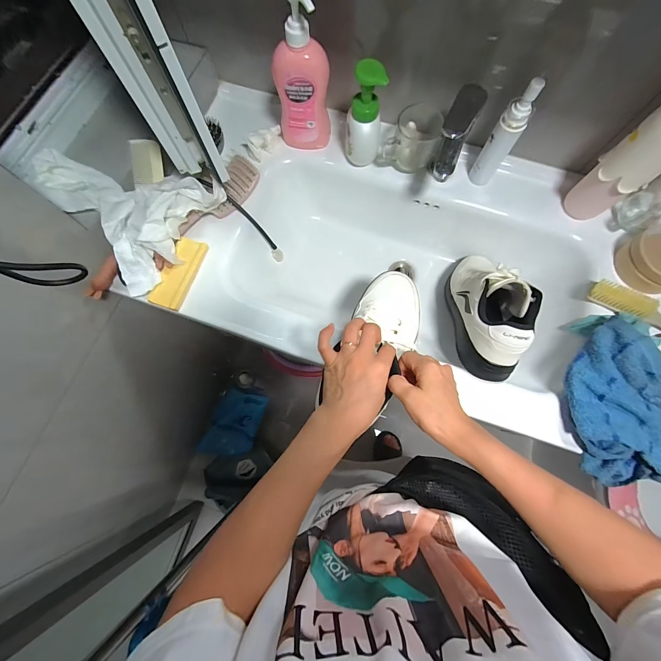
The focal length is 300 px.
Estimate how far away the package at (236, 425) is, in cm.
116.4
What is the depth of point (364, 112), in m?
0.487
